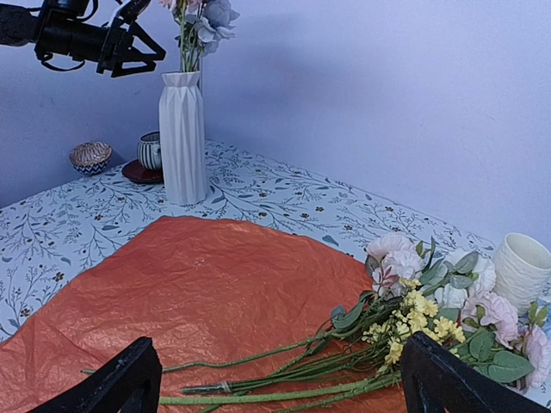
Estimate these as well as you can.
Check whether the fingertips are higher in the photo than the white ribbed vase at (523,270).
No.
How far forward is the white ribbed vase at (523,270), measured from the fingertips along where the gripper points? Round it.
Moving straight along its axis, the tool tip reaches the level of the white ribbed vase at (523,270) after 15 cm.
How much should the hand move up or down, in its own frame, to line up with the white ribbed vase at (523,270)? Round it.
The TCP, moving up or down in the gripper's frame to center on the white ribbed vase at (523,270), needs to go 11 cm down.
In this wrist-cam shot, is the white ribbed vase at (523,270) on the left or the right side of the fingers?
To bring the tool in line with the white ribbed vase at (523,270), nudge it right.
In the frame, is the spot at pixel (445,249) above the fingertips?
Yes.
